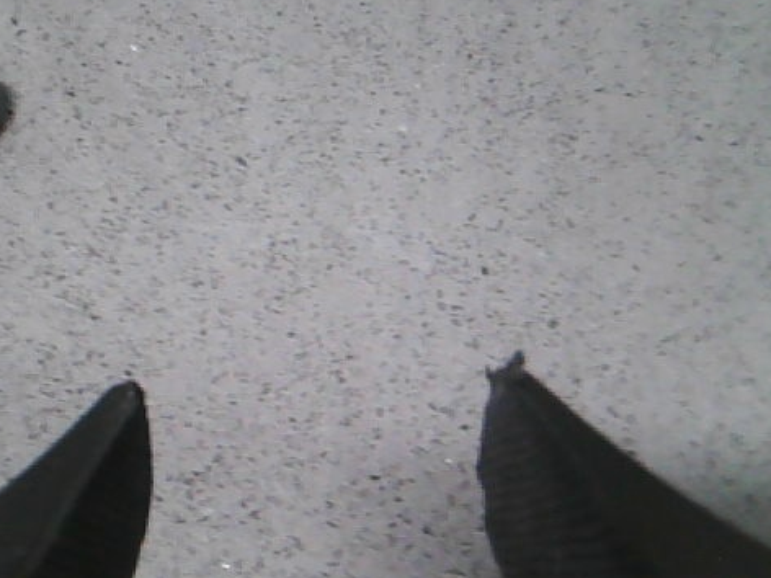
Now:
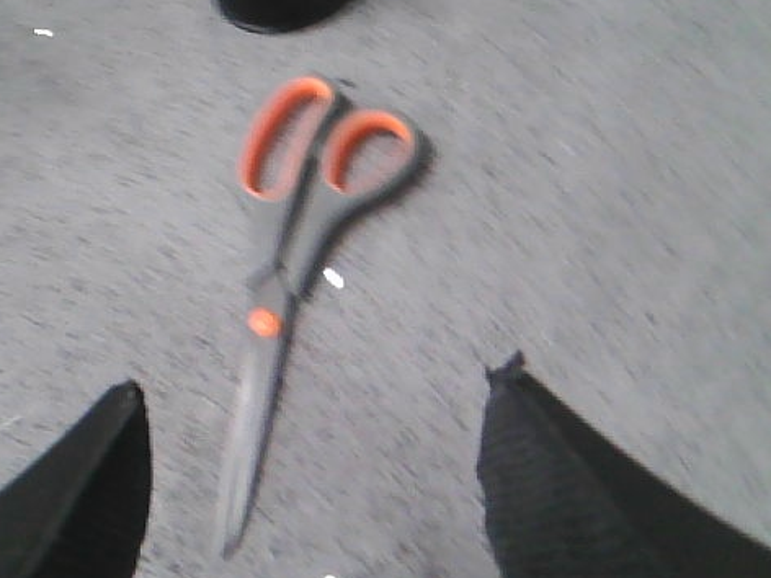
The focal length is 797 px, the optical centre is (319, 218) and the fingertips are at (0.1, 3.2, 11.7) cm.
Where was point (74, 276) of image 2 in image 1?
out of view
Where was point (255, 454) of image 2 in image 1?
out of view
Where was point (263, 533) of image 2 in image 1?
out of view
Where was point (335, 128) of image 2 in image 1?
out of view
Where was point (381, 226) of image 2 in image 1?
out of view
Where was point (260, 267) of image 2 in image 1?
out of view
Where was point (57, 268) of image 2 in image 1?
out of view
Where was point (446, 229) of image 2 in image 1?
[41, 157]
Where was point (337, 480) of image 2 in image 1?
out of view
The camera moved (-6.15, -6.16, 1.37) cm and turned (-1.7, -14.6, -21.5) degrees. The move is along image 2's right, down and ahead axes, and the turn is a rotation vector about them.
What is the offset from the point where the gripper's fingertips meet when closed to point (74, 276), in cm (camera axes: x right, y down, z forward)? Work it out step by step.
Same point in image 1: out of view, so can't triangulate
Depth by eye ≈ 33.9 cm
Right of the camera = (x - centre x) * depth / focal length = (74 - 319) * 33.9 / 797 = -10.4 cm
Down from the camera = (y - centre y) * depth / focal length = (276 - 218) * 33.9 / 797 = 2.5 cm
From the fingertips = (right, down, depth) - fingertips = (-10.4, 2.5, 33.9) - (0.1, 3.2, 11.7) = (-10.5, -0.7, 22.2) cm
If I closed now, would that point be between the fingertips? no
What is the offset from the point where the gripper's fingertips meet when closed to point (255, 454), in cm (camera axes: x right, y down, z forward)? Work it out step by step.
Same point in image 1: out of view, so can't triangulate
Depth by eye ≈ 28.0 cm
Right of the camera = (x - centre x) * depth / focal length = (255 - 319) * 28.0 / 797 = -2.2 cm
Down from the camera = (y - centre y) * depth / focal length = (454 - 218) * 28.0 / 797 = 8.3 cm
From the fingertips = (right, down, depth) - fingertips = (-2.2, 8.3, 28.0) - (0.1, 3.2, 11.7) = (-2.3, 5.1, 16.3) cm
If I closed now, would that point be between the fingertips? no
